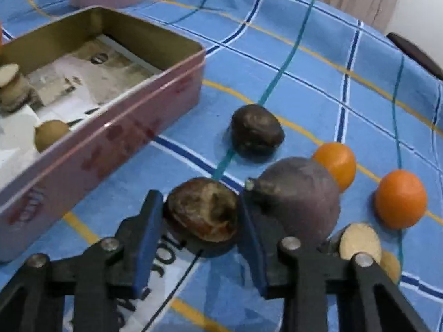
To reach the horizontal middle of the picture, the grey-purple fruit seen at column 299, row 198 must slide left.
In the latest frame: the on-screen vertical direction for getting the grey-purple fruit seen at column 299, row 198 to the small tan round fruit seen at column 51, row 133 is up
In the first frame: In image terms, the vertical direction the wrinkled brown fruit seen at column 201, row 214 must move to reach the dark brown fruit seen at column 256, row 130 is up.
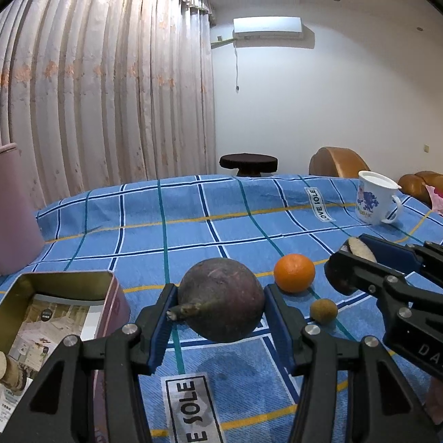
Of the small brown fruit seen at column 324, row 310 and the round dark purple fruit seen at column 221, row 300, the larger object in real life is the round dark purple fruit.
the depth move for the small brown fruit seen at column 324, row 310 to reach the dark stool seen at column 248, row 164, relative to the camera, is farther
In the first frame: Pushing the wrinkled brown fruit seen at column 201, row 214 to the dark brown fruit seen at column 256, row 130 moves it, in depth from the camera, farther
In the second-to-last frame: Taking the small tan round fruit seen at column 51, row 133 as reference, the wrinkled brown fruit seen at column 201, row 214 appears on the right side in the photo.
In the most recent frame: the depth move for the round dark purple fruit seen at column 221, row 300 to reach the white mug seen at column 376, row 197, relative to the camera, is farther
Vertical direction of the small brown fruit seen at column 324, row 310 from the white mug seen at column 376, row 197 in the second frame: down
